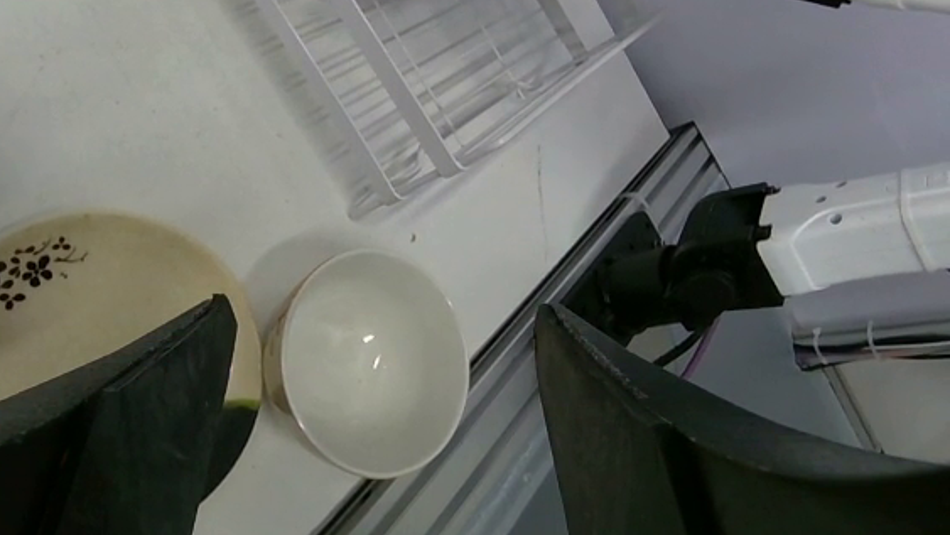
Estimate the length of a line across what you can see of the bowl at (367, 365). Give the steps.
Physical span ≈ 11.9 cm
Edge pixels: (303, 283), (444, 446)
Span in the image = √((444 − 303)² + (446 − 283)²) = 216 px
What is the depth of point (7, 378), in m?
0.287
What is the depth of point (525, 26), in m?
0.600
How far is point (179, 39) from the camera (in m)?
0.384
